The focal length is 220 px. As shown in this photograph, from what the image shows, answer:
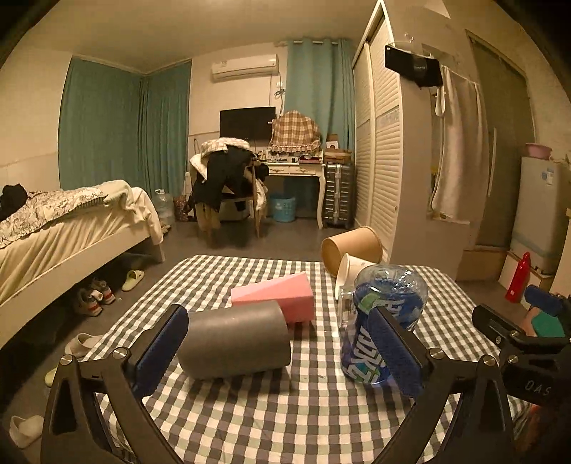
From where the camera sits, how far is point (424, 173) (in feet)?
3.392

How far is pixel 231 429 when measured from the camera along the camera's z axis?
135 millimetres

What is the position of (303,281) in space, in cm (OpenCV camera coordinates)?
(3.3, 4.6, 26.5)

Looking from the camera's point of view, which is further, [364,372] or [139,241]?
[139,241]

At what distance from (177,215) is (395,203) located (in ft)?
8.456

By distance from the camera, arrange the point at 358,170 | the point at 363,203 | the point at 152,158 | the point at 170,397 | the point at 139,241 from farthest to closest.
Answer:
the point at 152,158, the point at 358,170, the point at 363,203, the point at 139,241, the point at 170,397

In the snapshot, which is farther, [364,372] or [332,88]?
[332,88]

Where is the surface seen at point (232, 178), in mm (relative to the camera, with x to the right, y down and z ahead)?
(-335, -484, 1576)

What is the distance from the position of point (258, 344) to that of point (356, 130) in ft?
9.121

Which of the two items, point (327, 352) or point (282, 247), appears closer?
point (327, 352)

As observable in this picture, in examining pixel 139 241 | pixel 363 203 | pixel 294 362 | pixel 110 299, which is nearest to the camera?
pixel 294 362

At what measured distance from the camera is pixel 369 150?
6.085 feet

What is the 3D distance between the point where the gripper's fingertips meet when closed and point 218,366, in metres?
0.102

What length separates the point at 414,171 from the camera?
104.4 cm

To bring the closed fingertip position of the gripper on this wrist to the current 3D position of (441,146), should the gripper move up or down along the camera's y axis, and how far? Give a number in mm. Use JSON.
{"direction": "up", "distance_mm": 623}

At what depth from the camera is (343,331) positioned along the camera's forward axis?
0.261m

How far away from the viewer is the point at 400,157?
3.487 feet

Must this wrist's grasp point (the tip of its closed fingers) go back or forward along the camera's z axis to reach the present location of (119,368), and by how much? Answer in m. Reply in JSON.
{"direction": "back", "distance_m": 0.079}

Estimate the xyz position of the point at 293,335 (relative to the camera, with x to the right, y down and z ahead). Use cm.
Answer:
(2.1, 11.5, 25.9)

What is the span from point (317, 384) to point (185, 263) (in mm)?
359

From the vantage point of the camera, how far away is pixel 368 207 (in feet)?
6.356

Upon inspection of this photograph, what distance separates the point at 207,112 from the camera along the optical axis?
261.9 cm

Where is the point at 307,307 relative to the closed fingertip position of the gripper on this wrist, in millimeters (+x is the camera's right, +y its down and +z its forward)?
(37, 43, 126)

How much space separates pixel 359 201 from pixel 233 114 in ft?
6.417

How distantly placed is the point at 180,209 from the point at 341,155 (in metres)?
2.112

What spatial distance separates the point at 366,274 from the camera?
0.590 ft

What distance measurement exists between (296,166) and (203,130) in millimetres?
1549
